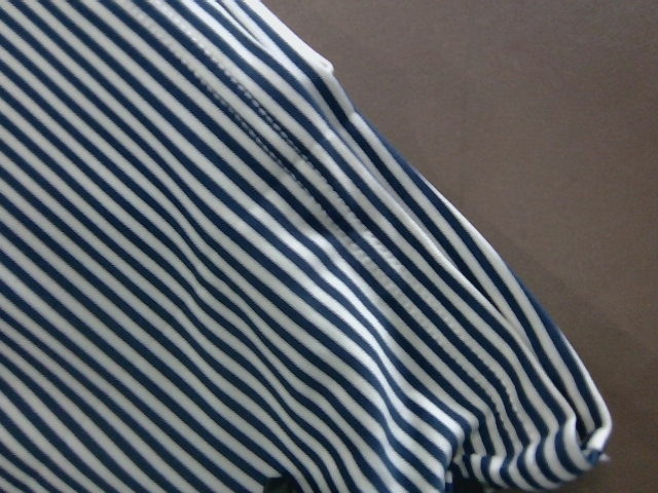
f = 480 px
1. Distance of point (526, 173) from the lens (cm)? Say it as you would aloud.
Fifteen centimetres.
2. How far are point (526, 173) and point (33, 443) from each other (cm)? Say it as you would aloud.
Eighteen centimetres.
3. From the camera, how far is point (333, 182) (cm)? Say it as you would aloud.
Fourteen centimetres.
